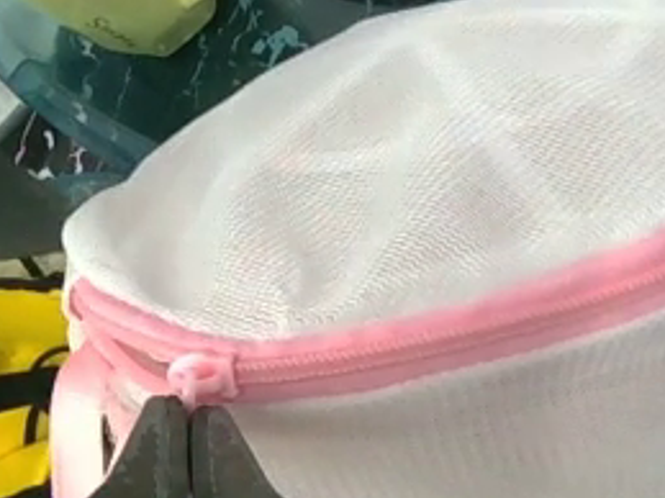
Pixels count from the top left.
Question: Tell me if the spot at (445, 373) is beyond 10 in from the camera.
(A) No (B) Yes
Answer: A

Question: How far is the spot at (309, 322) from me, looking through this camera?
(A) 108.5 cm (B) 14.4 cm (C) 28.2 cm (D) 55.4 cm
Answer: B

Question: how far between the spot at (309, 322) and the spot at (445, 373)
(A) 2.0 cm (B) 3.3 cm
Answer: A

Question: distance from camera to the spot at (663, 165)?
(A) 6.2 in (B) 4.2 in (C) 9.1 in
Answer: A

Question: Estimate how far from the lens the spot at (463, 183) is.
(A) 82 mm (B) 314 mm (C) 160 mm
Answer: C

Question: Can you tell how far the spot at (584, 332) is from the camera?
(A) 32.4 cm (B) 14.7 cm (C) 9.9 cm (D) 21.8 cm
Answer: B

